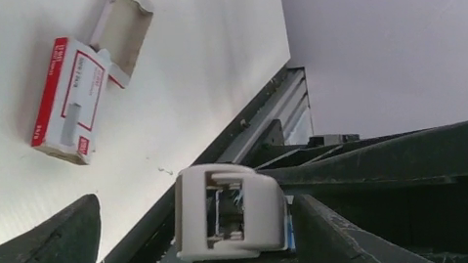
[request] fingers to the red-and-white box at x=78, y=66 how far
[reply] About 138 mm from the red-and-white box at x=78, y=66.
